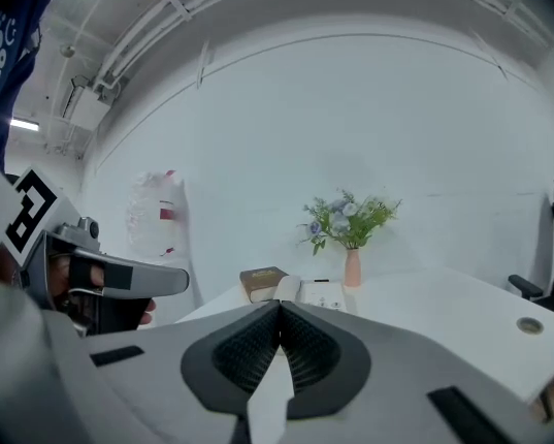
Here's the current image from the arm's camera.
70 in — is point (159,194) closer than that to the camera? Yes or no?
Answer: Yes.
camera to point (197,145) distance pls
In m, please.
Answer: Around 0.868 m.
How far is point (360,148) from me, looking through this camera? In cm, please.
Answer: Around 58.7 cm.
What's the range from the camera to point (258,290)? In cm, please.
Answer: Around 43.4 cm.
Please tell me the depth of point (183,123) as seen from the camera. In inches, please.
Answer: Around 36.7 in.
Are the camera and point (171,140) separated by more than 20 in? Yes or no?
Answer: Yes.
